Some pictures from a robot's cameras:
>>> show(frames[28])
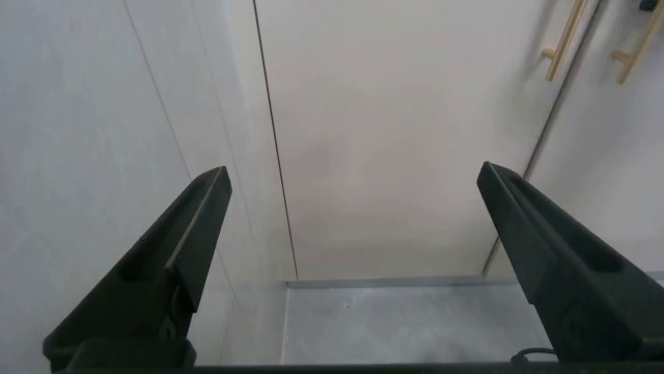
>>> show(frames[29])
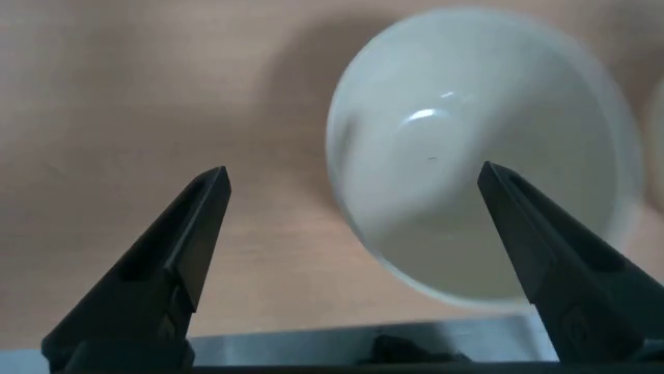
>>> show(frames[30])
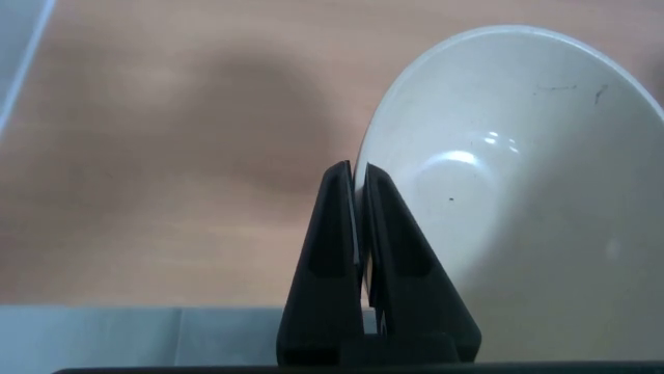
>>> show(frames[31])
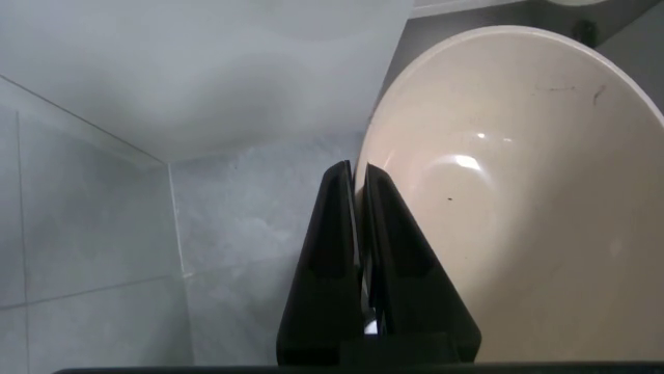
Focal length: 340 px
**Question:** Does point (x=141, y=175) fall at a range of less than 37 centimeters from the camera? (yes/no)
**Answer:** No.

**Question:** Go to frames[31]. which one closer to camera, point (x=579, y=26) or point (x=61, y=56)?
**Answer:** Point (x=61, y=56).

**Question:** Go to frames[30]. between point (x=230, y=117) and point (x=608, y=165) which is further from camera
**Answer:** Point (x=230, y=117).

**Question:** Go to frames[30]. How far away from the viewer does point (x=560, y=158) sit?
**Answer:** 17.0 centimeters.

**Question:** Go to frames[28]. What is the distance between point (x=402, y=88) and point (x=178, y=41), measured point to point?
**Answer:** 32.0 centimeters.

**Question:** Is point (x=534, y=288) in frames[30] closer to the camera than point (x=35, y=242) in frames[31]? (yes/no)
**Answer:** Yes.

